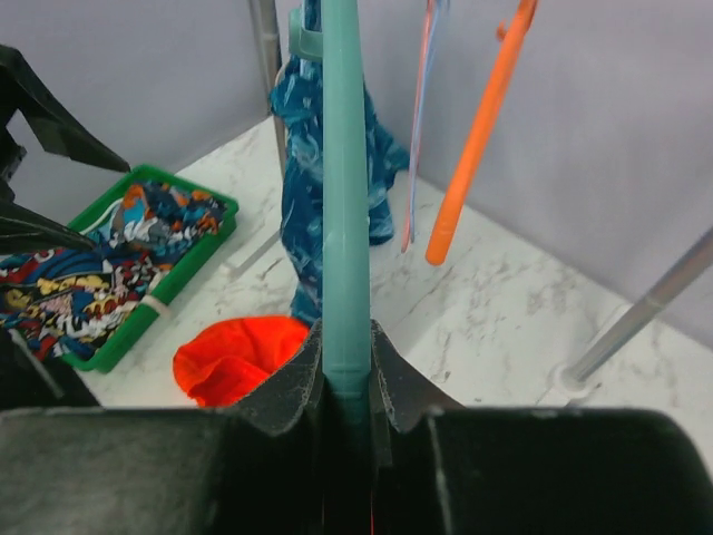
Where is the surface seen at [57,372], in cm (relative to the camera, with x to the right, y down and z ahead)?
(-46.3, 16.3, 67.2)

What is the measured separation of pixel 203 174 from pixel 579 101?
71.8 cm

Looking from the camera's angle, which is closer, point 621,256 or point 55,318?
point 55,318

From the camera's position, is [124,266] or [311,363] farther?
[124,266]

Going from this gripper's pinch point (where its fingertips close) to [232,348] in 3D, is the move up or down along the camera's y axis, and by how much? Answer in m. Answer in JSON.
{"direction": "down", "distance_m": 0.099}

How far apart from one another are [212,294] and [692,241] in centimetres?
74.6

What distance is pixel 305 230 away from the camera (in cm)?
46.7

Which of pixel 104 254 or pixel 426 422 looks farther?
pixel 104 254

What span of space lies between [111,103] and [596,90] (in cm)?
83.1

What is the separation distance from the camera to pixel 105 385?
659 mm

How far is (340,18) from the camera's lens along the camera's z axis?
4.53 inches

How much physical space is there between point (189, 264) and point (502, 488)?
77.1cm

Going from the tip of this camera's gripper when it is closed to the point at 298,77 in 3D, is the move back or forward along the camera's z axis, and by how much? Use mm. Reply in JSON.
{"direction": "forward", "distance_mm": 264}

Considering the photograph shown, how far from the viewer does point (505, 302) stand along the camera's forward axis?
74.2 centimetres

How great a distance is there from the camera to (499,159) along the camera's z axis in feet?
2.49

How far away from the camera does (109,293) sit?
0.67 meters

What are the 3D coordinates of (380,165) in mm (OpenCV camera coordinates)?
(52, -204, 866)

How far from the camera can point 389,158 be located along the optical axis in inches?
34.26

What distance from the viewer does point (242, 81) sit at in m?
1.03

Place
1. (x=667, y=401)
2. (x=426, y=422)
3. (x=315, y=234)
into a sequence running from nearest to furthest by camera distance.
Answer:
(x=426, y=422), (x=315, y=234), (x=667, y=401)

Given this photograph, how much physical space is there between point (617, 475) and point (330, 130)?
92 millimetres

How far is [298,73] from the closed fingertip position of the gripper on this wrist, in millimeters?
348

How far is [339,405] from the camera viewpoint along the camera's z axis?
94 millimetres

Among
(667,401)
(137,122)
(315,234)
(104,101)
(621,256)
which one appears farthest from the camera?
(137,122)

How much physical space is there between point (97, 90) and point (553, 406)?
938mm

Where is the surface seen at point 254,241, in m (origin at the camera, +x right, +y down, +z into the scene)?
(-0.184, -0.050, 0.802)

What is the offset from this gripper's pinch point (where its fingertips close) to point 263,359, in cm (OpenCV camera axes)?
(-13.2, 11.3, 49.1)
